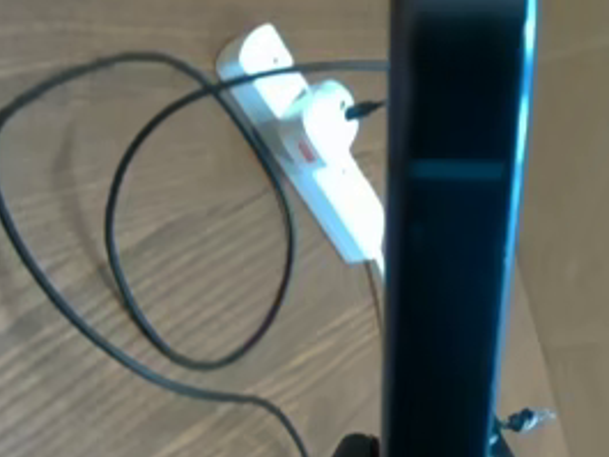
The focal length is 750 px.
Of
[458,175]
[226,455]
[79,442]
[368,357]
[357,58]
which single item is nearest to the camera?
[458,175]

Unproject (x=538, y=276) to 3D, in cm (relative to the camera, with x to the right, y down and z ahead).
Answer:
(31.9, 6.5, 98.7)

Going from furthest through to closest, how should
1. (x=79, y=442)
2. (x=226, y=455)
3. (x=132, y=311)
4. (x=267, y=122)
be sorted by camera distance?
1. (x=267, y=122)
2. (x=226, y=455)
3. (x=132, y=311)
4. (x=79, y=442)

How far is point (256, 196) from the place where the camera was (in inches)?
21.50

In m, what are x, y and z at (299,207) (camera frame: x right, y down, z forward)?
(-0.002, -0.017, 0.590)

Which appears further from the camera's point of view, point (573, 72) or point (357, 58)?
point (573, 72)

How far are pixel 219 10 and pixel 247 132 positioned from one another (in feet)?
0.303

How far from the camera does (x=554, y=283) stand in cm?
97.9

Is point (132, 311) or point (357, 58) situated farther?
point (357, 58)

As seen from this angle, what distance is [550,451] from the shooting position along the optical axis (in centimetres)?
96.9

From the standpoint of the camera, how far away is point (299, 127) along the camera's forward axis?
1.736 feet

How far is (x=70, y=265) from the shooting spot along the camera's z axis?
16.01 inches

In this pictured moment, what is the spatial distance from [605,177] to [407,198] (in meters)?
0.945

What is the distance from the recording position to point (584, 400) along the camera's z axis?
3.275 ft

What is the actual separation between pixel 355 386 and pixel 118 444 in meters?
0.240

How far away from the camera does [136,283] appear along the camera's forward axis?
441 mm

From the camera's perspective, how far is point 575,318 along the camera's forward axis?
97.6 centimetres

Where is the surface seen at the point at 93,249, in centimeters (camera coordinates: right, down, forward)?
(-11.3, 1.1, 42.1)

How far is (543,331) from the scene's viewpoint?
1.002m

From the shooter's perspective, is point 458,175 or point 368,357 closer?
point 458,175

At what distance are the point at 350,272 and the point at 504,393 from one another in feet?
1.101

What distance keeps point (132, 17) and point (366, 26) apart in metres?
0.328

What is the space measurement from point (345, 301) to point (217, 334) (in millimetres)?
159
